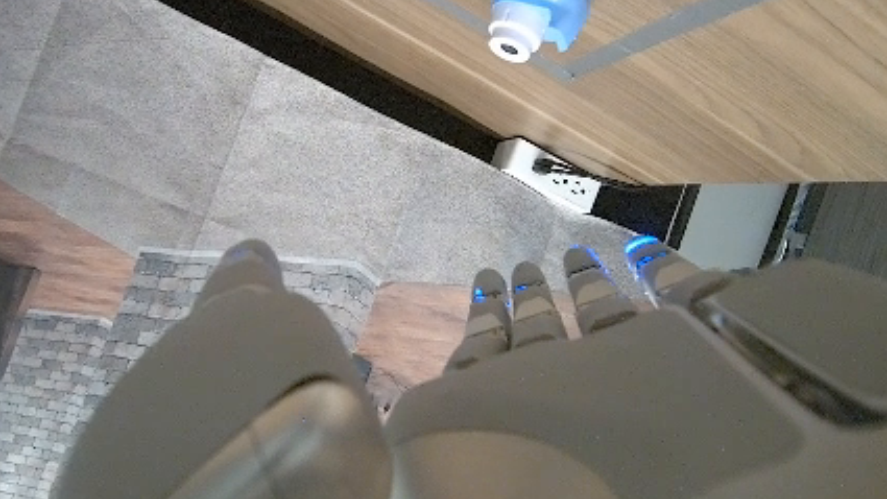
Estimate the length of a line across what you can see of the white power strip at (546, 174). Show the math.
Actual span ≈ 14.6 cm
Edge pixels: (498, 150), (593, 198)
Span in pixels = √((593 - 498)² + (198 - 150)²) = 106 px
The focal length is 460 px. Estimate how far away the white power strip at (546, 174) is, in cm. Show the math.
Distance from the camera = focal length · actual span / span in pixels = 460 · 14.6 / 106 = 63.4 cm
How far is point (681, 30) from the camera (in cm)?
28.7
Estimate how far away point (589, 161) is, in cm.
60.4
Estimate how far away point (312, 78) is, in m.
0.561
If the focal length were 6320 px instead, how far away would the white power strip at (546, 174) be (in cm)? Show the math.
Distance from the camera = focal length · actual span / span in pixels = 6320 · 14.6 / 106 = 870.5 cm
